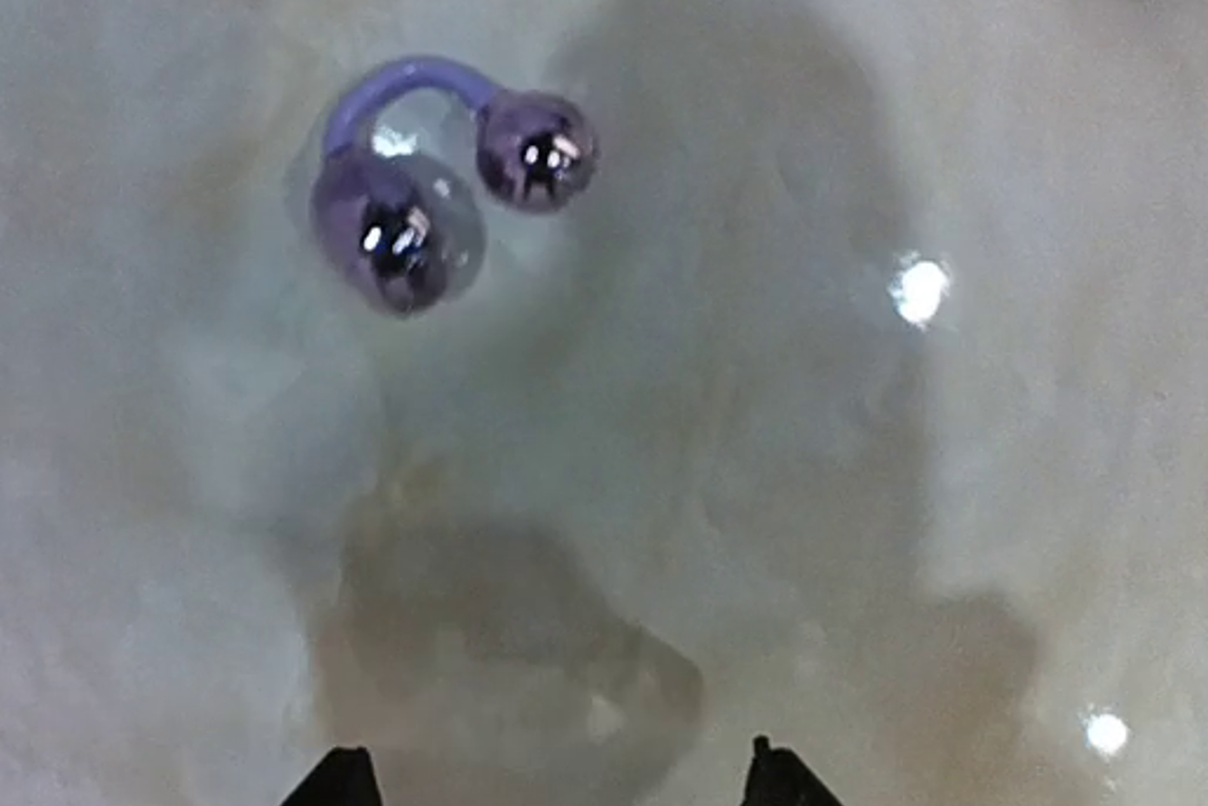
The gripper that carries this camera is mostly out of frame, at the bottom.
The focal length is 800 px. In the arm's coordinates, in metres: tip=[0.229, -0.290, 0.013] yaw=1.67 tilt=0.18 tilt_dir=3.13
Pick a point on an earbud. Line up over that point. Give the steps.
Earbud: at (379, 226)
Spot straight below the gripper: (558, 723)
Offset right in the picture: about -0.019 m
Offset up in the picture: about 0.069 m
Picture right, in the arm's axes = (cos(yaw), sin(yaw)) = (cos(1.67), sin(1.67)) = (-0.099, 0.995)
Picture up, in the arm's axes = (-sin(yaw), cos(yaw)) = (-0.995, -0.099)
Move = offset right * picture right + offset up * picture up = -0.019 * (-0.099, 0.995) + 0.069 * (-0.995, -0.099) = (-0.067, -0.026) m
Target = tip + move = (0.229, -0.290) + (-0.067, -0.026) = (0.162, -0.316) m
Distance to move = sqrt((-0.067)^2 + (-0.026)^2) = 0.072 m
Already lined up (within 0.02 m)? 0.072 >= 0.02, so no
